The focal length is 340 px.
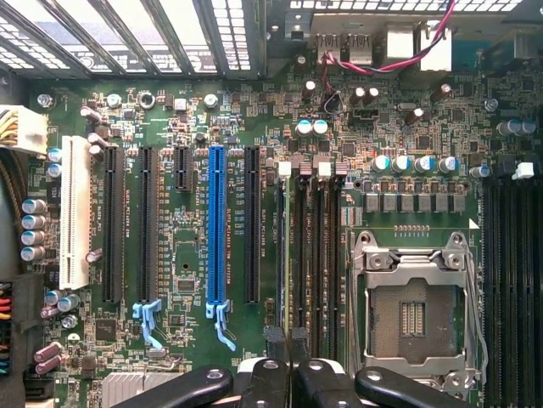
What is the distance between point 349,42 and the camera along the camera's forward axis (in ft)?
0.622

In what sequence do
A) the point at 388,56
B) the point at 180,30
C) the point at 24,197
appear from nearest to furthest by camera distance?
the point at 180,30
the point at 388,56
the point at 24,197

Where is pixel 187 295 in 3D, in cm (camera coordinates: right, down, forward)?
(-5.0, 5.3, 20.1)

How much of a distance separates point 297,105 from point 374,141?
0.171 ft

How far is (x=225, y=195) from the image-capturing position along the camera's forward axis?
19.7 cm

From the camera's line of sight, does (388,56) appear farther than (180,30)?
Yes

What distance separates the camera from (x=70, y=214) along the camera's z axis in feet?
0.617

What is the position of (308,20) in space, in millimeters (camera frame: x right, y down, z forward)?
(20, -98, 175)

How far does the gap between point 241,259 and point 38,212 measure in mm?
124

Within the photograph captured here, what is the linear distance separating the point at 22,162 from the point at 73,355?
12.0 centimetres

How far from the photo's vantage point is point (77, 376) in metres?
0.199

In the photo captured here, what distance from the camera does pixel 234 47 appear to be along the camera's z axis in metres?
0.165

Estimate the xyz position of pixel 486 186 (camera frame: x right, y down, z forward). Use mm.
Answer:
(132, -13, 203)

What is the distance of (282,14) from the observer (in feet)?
0.560

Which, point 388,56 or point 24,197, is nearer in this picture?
point 388,56

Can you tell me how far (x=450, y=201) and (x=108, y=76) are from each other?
21.9 cm

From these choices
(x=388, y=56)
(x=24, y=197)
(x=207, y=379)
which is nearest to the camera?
(x=207, y=379)

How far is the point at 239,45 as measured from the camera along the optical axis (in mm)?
164

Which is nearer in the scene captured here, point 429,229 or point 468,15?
point 468,15

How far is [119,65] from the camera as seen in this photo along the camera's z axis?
0.190 m

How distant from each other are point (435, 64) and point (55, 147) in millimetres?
224

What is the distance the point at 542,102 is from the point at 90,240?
0.955 ft

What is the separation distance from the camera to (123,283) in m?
0.201
